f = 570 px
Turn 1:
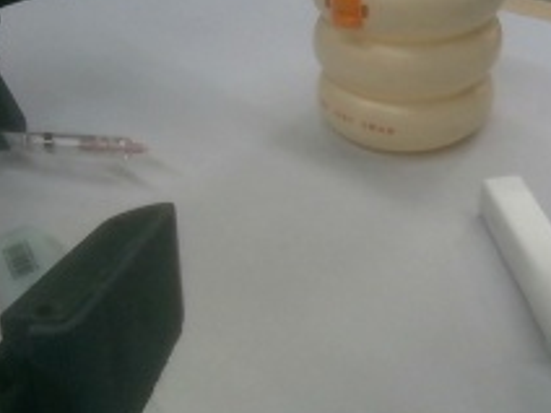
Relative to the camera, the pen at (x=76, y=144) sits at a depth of 0.324 m.
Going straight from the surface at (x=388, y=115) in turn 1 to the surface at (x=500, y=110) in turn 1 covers 0.092 m.
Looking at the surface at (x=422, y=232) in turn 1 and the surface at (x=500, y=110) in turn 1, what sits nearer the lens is the surface at (x=422, y=232) in turn 1.
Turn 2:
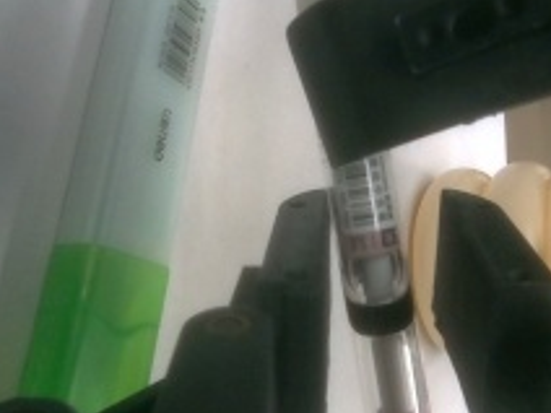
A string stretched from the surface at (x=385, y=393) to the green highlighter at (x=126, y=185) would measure 0.066 m.
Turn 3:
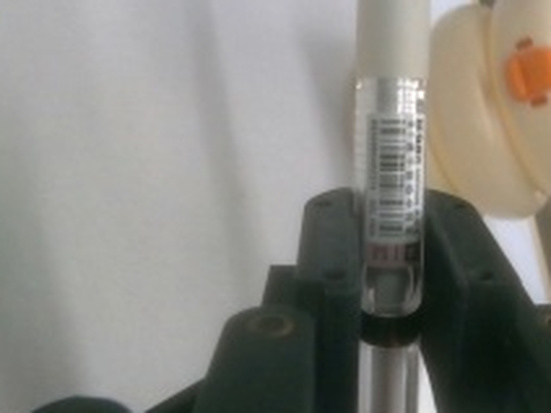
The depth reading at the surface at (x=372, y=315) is 0.088 m.
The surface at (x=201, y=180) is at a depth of 0.180 m.
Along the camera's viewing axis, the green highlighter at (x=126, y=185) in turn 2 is 0.117 m out.
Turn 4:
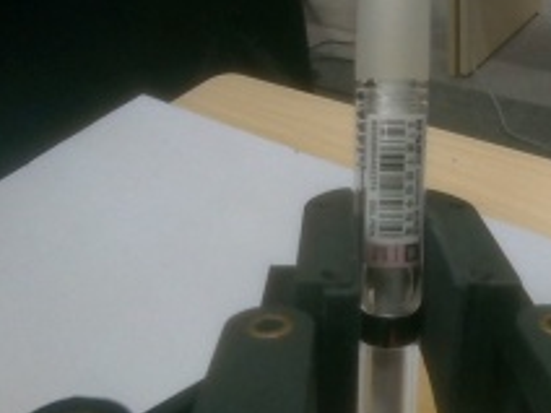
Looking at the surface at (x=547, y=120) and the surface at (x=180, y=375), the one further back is the surface at (x=547, y=120).
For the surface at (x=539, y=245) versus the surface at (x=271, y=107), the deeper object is the surface at (x=271, y=107).
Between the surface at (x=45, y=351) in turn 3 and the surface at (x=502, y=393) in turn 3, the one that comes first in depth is the surface at (x=502, y=393) in turn 3.
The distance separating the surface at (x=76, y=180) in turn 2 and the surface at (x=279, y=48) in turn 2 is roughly 0.101 m.
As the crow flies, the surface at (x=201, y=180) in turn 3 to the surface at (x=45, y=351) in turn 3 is 0.068 m.
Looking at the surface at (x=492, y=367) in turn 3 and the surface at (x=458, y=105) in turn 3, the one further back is the surface at (x=458, y=105) in turn 3.
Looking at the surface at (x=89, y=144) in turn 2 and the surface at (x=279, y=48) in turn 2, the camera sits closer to the surface at (x=89, y=144) in turn 2.
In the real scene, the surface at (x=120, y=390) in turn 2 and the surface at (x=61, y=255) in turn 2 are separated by 0.028 m, point to point.
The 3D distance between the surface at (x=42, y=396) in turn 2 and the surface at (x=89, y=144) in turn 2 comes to 0.048 m.
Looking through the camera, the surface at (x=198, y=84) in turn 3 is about 0.189 m away.
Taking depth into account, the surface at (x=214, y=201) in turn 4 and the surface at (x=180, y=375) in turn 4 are 0.138 m apart.
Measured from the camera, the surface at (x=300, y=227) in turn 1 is 0.272 m away.
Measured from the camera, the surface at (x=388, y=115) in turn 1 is 0.288 m away.
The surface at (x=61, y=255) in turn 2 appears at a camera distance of 0.111 m.
